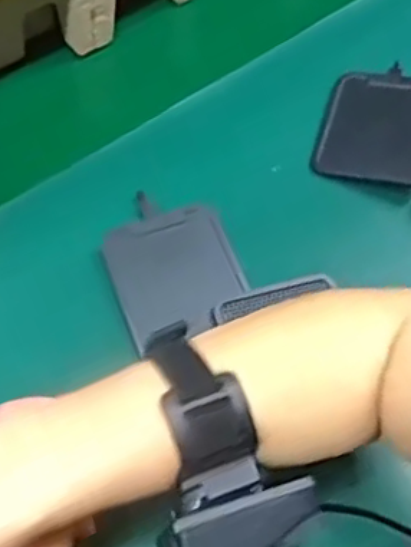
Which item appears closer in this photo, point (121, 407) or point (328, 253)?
point (121, 407)

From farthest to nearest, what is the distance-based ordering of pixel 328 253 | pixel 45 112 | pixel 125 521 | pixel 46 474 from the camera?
1. pixel 45 112
2. pixel 328 253
3. pixel 125 521
4. pixel 46 474

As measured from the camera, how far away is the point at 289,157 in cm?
57.0

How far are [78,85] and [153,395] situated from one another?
1.188 feet

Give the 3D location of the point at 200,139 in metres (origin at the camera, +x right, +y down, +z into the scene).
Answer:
(-0.004, -0.099, 0.587)

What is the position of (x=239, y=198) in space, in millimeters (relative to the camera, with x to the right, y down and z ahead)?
(23, -53, 560)

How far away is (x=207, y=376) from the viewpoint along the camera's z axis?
1.134ft

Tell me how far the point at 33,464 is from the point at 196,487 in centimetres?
7.4

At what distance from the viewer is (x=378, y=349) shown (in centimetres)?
35.2

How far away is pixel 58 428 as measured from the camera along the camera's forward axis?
1.067ft

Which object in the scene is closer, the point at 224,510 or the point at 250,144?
the point at 224,510

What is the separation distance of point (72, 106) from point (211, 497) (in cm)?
38.1

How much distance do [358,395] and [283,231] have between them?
216mm

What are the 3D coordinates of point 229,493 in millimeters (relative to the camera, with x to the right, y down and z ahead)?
(10, 94, 352)

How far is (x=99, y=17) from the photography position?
584 millimetres

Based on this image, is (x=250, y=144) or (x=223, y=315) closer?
(x=223, y=315)

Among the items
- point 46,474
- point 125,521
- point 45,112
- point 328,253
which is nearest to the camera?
point 46,474

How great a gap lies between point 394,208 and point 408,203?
0.01 m

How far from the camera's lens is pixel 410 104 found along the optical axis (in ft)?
1.90

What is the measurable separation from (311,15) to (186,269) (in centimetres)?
36.9

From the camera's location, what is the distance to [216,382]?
34.4cm

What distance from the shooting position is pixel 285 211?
21.91 inches

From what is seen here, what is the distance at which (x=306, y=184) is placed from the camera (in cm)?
56.2
